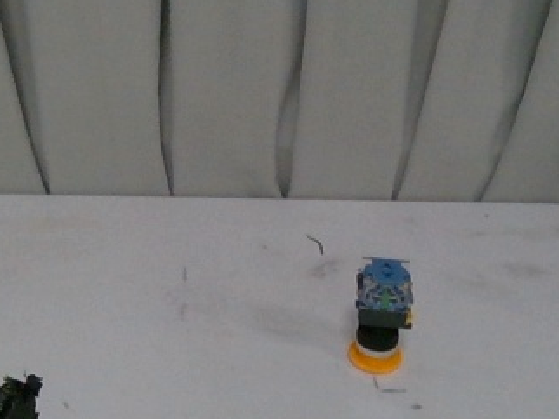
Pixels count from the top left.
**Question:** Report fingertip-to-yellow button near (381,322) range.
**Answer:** 37.0 cm.

